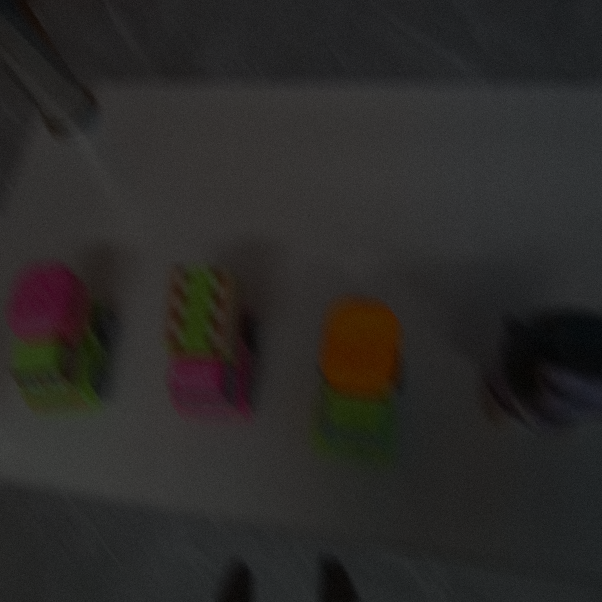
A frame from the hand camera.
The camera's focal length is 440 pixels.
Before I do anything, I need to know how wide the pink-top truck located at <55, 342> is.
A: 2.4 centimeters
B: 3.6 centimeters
B
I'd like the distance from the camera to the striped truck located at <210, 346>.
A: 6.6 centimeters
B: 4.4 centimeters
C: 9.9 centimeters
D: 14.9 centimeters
D
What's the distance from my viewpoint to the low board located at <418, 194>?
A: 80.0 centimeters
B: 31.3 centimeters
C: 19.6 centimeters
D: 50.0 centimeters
C
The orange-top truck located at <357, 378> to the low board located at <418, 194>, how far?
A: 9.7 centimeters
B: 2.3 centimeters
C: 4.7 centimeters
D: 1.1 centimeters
A
